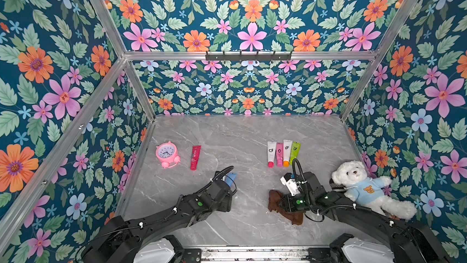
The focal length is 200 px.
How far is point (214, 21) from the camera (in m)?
0.839
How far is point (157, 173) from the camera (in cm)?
98.3
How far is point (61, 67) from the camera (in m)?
0.646
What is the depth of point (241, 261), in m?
0.761
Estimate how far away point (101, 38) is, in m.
0.819
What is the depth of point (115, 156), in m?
0.927
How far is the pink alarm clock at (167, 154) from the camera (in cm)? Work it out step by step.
Edge pixels: (157, 159), (177, 149)
Real span ≈ 10.7 cm
Span in pixels = √((177 − 157)² + (159 − 149)²) = 22 px
Depth = focal length × real span / span in pixels = 200 × 10.7 / 22 = 97.3 cm
